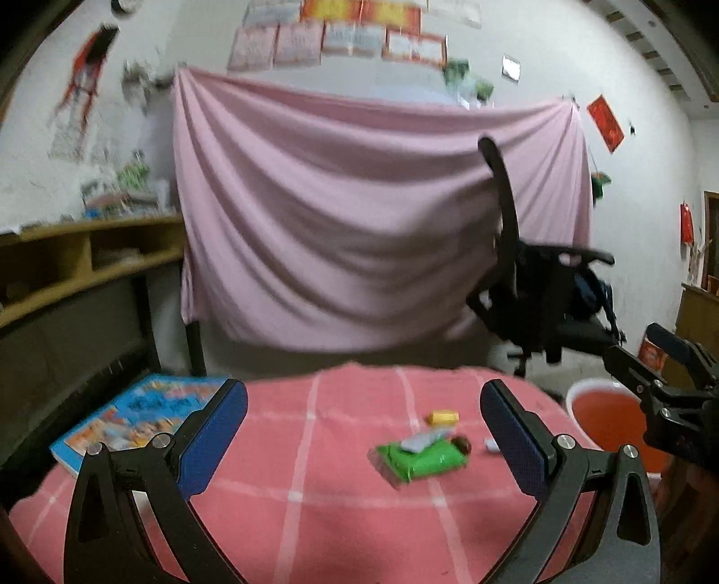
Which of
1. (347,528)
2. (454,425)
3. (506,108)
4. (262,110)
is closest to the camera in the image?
(347,528)

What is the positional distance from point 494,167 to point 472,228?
1.176 ft

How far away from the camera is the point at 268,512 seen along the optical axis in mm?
143

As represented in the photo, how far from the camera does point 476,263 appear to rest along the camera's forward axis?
1.006m

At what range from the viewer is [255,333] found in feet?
3.112

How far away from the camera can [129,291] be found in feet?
2.974

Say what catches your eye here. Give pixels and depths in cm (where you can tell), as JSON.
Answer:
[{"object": "flat green plastic packet", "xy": [420, 461], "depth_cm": 18.9}, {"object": "white-rimmed orange plastic bucket", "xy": [601, 418]}, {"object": "blue picture book", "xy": [143, 413], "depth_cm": 20.4}, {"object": "pink checked cloth", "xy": [314, 516], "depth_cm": 14.5}, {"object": "small yellow wrapper", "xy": [442, 418], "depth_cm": 25.6}]

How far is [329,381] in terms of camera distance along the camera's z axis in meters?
0.317

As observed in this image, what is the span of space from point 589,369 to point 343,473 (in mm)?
1877

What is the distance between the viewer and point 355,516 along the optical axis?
0.148 meters

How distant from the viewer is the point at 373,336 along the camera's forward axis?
104.1cm

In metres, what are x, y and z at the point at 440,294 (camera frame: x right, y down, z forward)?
(0.307, -0.036, 1.029)

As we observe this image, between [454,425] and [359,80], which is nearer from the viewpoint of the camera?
[454,425]

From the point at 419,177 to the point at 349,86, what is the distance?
18.62 inches

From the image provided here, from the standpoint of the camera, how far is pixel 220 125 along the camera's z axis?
0.758 m

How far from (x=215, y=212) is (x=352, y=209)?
0.493 metres

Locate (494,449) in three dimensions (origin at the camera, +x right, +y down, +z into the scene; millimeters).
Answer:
(132, 142, 219)

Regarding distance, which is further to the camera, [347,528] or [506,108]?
[506,108]
